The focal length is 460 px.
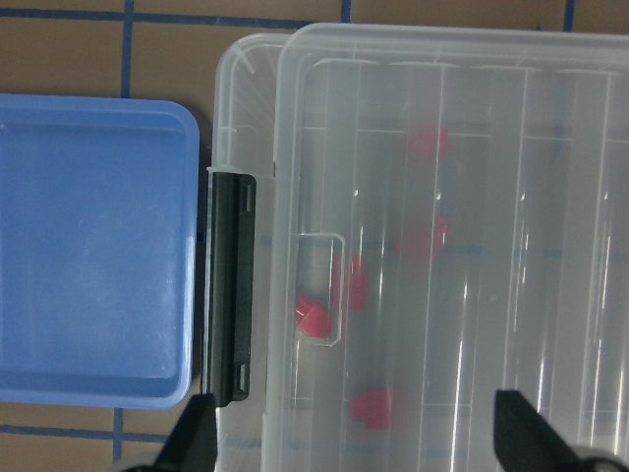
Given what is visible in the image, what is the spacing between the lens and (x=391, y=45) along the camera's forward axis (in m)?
0.314

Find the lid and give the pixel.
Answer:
(550,247)

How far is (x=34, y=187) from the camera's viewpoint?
1.672 feet

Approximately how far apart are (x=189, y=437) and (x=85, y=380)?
476 mm

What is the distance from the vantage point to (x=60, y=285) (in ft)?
1.695

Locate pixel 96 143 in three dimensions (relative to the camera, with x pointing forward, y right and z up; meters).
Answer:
(0.505, -0.244, 0.105)

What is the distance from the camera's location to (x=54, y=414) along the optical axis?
52.9 cm

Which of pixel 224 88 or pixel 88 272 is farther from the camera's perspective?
pixel 88 272

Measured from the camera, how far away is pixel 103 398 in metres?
0.503

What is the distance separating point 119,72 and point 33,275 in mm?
249

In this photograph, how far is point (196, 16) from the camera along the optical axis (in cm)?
49.9

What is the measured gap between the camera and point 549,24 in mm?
496

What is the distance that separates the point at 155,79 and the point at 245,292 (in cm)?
29.6

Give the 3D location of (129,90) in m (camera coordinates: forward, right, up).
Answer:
(0.504, -0.208, 0.162)

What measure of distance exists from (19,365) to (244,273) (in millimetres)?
361

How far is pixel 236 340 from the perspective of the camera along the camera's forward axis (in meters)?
0.341
